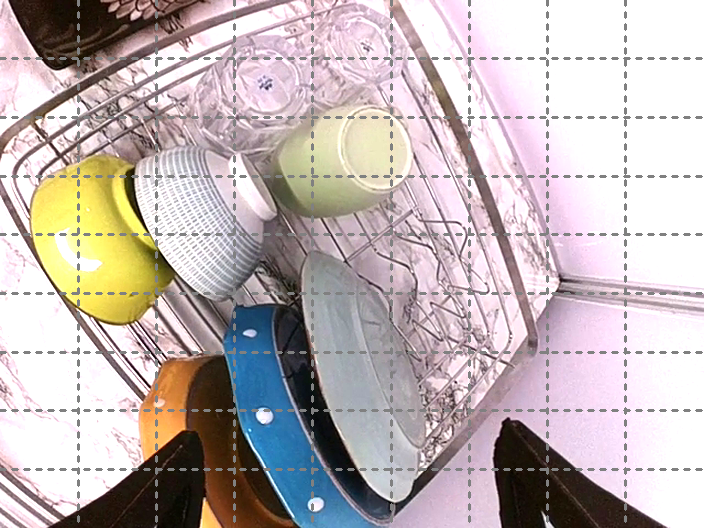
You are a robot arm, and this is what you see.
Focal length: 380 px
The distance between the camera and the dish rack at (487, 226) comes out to 18.7 inches.
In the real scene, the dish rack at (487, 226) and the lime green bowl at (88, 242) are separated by 17.7 inches, point to point.
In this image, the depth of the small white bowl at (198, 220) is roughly 7.7 inches.
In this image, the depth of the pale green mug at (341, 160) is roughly 8.6 inches.
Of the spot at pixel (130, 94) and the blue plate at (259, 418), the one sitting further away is the spot at pixel (130, 94).
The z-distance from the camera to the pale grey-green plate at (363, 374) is 8.0 inches.
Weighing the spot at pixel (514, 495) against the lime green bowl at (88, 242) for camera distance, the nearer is the spot at pixel (514, 495).
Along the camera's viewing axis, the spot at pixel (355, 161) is 8.8 inches out.
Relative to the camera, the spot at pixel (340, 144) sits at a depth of 8.6 inches.
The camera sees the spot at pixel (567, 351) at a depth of 20.3 inches.
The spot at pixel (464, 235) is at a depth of 17.9 inches.
